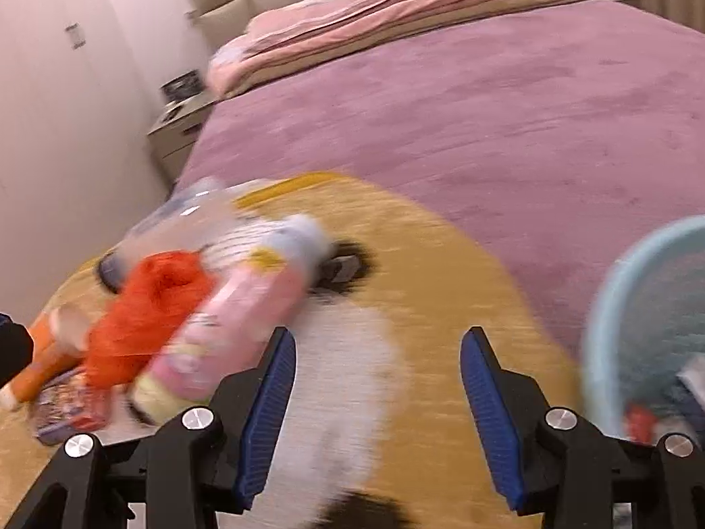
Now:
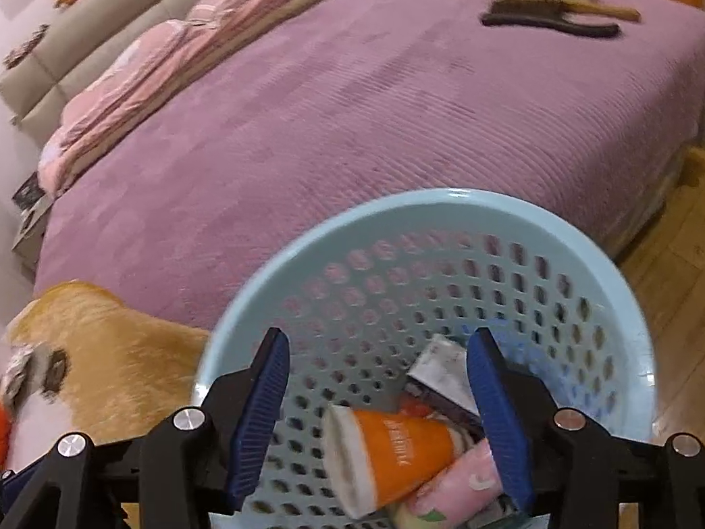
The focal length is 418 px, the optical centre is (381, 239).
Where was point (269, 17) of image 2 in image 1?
[491, 4]
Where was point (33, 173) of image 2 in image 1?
[193, 70]
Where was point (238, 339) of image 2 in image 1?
[625, 294]
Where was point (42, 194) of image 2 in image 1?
[197, 92]
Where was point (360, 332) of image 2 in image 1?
[662, 325]
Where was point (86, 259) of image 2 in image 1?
[265, 165]
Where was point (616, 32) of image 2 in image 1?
out of view
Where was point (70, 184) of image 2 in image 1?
[244, 91]
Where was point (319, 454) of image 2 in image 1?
hidden
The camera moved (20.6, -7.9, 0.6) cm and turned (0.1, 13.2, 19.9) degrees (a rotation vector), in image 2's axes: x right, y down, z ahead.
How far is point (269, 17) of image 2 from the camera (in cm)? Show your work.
In image 1: (491, 4)
Lens distortion: too large to triangulate
Depth: about 140.2 cm
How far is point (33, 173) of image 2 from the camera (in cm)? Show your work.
In image 1: (193, 70)
Lens distortion: too large to triangulate
Depth: about 172.5 cm
